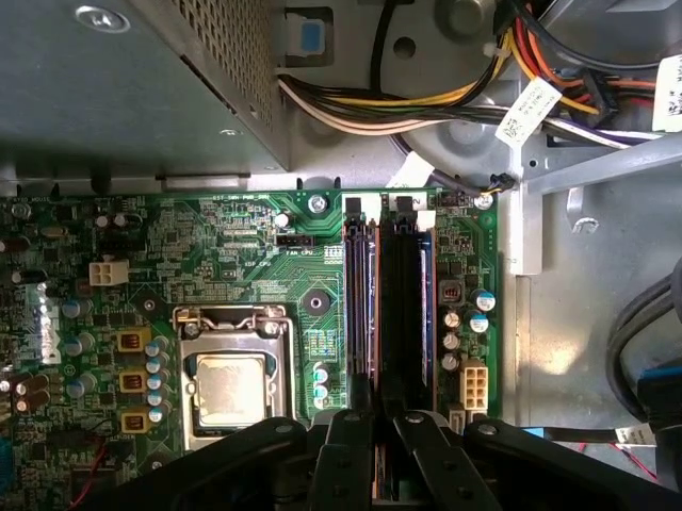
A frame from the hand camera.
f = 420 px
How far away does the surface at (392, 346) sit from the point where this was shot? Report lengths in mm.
163 mm
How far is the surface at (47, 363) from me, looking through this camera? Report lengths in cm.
19 cm
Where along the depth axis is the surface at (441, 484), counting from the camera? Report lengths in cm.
8 cm
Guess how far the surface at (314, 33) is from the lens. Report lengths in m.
0.19 m
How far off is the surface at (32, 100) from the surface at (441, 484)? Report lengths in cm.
11 cm
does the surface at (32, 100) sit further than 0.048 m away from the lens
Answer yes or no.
yes
